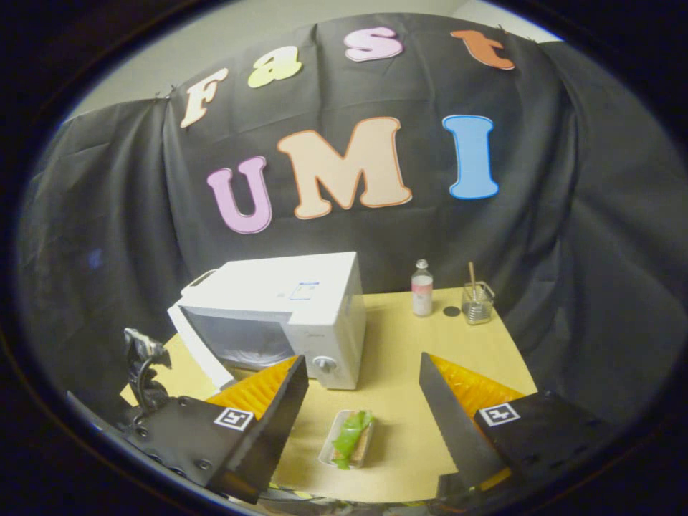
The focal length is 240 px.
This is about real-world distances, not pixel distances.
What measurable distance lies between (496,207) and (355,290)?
50.6 centimetres

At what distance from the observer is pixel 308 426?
1.145 ft

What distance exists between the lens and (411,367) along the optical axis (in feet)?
1.535

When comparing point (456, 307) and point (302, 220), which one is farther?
point (302, 220)

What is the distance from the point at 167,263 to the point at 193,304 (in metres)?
0.624

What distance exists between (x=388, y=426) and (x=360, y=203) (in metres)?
0.653

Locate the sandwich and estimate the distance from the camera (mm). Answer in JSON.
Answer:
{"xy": [352, 436], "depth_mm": 226}

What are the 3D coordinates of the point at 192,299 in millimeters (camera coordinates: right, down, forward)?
(-373, 112, 464)

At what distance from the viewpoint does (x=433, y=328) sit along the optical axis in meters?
0.580

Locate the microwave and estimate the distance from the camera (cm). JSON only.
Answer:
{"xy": [289, 316], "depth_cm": 38.2}

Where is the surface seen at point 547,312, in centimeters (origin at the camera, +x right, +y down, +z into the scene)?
(80.1, 24.4, 61.7)

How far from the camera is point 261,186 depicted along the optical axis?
707 mm

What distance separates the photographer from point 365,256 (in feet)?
2.434

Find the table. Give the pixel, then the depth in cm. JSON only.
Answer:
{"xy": [404, 357], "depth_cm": 50.3}

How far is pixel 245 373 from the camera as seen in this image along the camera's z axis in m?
0.511

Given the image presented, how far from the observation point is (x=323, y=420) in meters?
0.362

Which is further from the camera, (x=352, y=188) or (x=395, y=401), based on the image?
(x=352, y=188)

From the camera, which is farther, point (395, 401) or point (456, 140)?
point (456, 140)

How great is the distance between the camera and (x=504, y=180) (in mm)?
525

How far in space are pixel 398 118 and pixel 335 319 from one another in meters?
0.608
